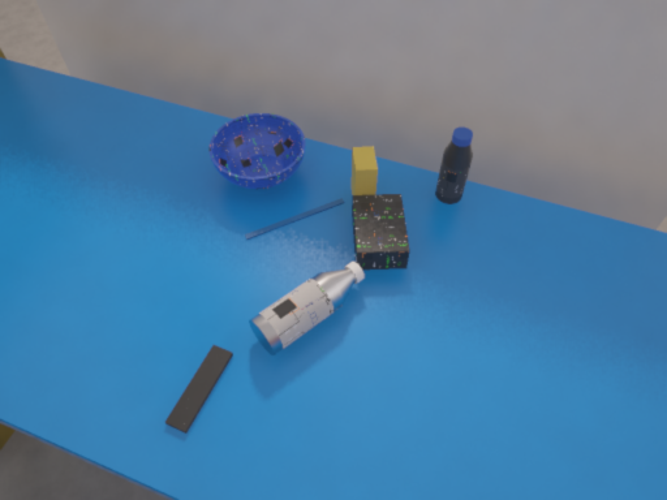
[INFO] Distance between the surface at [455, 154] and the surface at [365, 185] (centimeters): 14.6
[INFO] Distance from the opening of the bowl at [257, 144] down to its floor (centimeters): 5.9
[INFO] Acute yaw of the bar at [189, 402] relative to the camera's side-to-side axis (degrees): 66
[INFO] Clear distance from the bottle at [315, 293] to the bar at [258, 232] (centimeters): 13.5
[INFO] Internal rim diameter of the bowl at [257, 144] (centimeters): 15.2
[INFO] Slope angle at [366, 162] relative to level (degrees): 0
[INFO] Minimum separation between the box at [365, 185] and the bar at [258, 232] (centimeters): 1.5
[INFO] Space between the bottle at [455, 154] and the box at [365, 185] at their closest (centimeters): 10.7
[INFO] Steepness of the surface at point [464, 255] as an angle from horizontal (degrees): 0
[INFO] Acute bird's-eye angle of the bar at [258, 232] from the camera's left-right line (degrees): 26
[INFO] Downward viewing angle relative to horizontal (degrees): 53
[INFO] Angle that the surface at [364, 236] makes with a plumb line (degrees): 90
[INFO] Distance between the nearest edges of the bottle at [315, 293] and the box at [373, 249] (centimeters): 1.2
